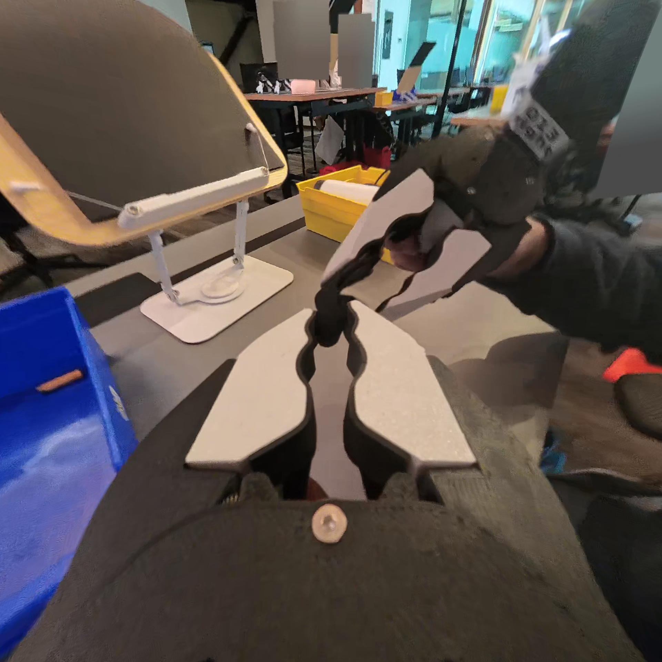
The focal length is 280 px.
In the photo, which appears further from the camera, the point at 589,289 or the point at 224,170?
the point at 224,170

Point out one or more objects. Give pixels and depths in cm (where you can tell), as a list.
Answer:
- blue bin [46,412]: 31.9 cm
- white stand [218,304]: 45.9 cm
- bunched black strap [331,315]: 12.5 cm
- grey table [222,358]
- yellow bin [326,211]: 58.9 cm

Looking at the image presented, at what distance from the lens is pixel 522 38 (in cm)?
469.5

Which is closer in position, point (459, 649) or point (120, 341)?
point (459, 649)

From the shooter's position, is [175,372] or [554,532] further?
[175,372]

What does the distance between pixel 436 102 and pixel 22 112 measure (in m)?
4.505

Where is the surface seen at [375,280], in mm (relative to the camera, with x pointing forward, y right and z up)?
(505, 81, 91)

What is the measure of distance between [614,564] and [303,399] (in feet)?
1.016

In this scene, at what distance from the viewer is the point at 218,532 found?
48mm

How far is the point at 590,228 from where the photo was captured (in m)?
0.268

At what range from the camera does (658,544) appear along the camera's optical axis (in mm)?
203

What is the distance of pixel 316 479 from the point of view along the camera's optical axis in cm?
26.0

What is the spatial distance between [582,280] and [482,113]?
190.7cm

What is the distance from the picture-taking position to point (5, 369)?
0.324 m

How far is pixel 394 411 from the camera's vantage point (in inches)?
2.93

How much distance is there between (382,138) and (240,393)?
3.951 meters

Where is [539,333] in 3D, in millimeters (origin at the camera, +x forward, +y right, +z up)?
(394, 295, -4)

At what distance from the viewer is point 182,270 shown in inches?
21.70
